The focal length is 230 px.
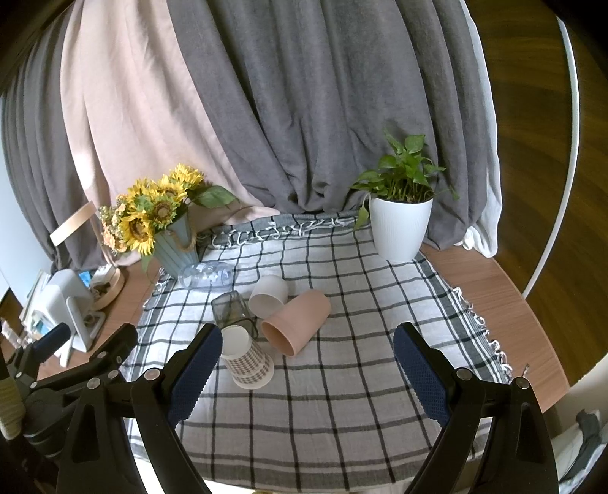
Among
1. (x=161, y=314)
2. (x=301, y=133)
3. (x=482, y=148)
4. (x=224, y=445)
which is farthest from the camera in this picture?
(x=301, y=133)

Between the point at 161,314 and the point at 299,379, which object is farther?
the point at 161,314

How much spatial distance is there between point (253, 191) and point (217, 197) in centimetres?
16.0

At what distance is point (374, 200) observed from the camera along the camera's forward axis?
43.8 cm

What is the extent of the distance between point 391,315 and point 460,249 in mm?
301

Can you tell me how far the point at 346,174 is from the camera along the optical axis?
0.537 meters

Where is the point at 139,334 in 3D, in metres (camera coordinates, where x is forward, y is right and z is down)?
(0.418, -0.384, 0.170)

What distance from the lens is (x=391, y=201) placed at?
41.0 cm

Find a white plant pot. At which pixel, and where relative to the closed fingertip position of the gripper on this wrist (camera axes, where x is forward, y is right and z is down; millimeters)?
[399,230], offset (316, 187, -98)

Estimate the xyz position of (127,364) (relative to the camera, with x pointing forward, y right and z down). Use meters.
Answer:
(0.353, -0.383, 0.223)

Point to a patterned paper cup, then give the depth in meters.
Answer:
(247,359), 0.287 meters

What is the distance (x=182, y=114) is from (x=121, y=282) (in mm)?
537

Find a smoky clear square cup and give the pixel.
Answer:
(232, 312)

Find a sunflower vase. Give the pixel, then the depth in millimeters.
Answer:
[175, 249], 500 millimeters

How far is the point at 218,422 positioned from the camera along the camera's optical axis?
0.273 metres

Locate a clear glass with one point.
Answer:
(207,276)

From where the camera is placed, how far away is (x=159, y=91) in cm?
37.1

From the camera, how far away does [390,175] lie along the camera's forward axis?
1.364 ft

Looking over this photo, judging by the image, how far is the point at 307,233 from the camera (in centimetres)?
63.4

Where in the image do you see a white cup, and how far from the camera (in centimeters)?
(268, 295), 39.2 centimeters

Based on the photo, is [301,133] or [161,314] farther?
[301,133]

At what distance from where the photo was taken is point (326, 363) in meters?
0.342

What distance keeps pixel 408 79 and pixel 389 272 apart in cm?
42.5
